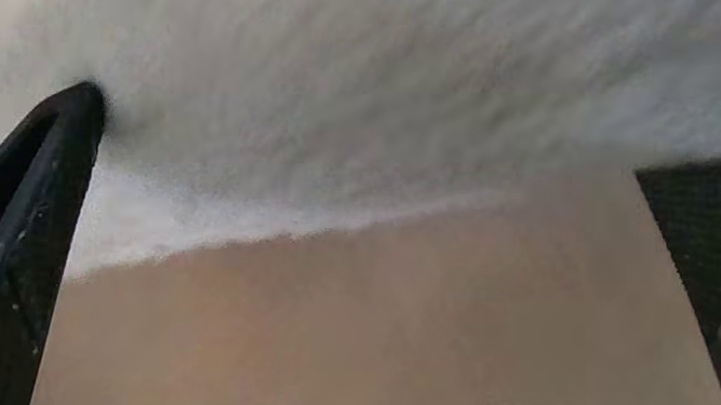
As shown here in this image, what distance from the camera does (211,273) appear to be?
1.065 feet

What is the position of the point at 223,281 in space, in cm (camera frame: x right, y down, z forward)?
(-6.4, 3.6, 32.1)

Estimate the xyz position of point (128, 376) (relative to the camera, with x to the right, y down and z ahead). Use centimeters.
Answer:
(-14.3, 10.6, 42.4)

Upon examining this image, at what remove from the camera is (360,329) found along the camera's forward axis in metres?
0.273

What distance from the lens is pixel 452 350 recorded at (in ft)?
0.812

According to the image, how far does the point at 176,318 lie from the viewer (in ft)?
1.187

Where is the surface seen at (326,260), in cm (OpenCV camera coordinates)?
(-1.4, 2.2, 26.9)

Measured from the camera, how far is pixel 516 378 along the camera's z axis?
0.243m

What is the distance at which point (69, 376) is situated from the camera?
48.1 cm

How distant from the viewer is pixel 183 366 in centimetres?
37.6

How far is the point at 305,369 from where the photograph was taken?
0.307 meters

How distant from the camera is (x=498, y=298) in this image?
10.11 inches
